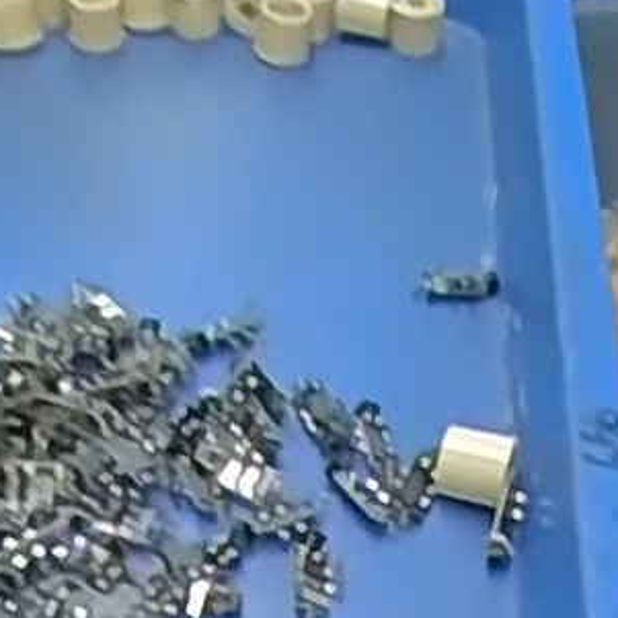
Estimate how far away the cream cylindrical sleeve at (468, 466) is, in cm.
39.8
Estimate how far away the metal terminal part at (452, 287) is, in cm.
46.3
